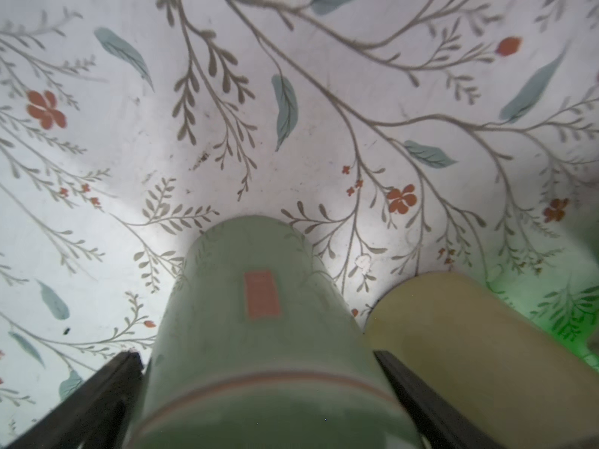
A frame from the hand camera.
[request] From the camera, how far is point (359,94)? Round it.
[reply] 11 centimeters
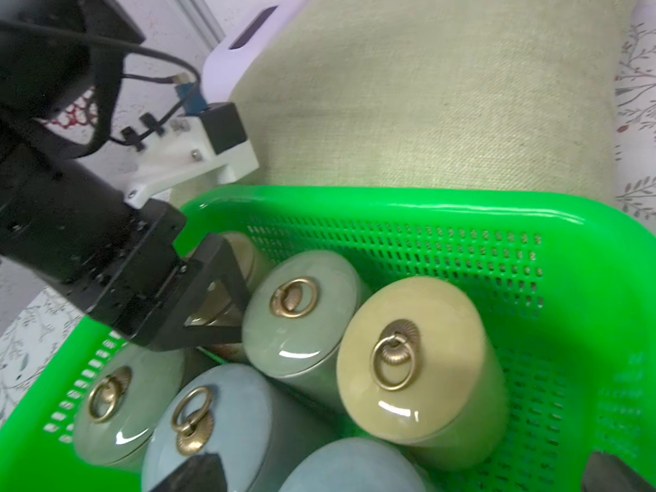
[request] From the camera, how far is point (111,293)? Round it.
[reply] 22 centimeters
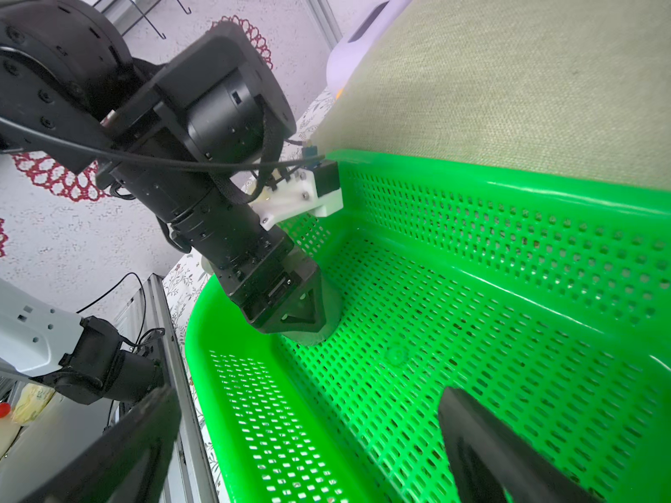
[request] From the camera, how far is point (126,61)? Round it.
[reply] 14 centimeters
